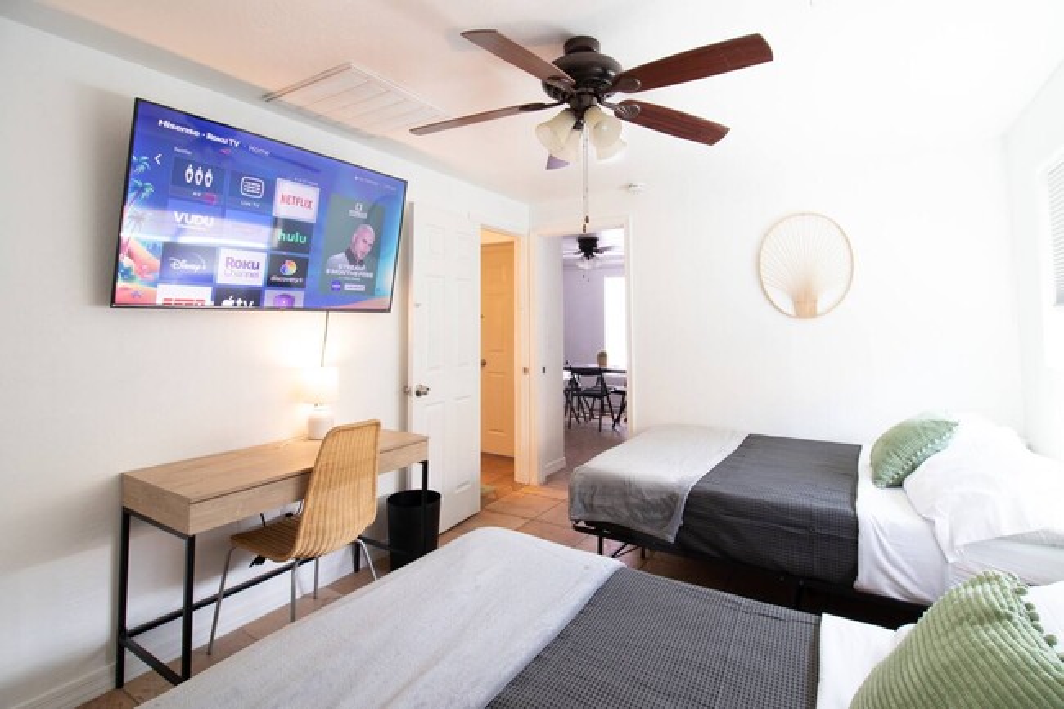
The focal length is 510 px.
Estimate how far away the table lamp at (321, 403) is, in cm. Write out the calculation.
Opposite edges: (321, 366), (321, 439)
True size ≈ 38.1 cm
Apparent size = 439 - 366 = 73 px
Depth = focal length × true size / apparent size = 510 × 38.1 / 73 = 266.2 cm
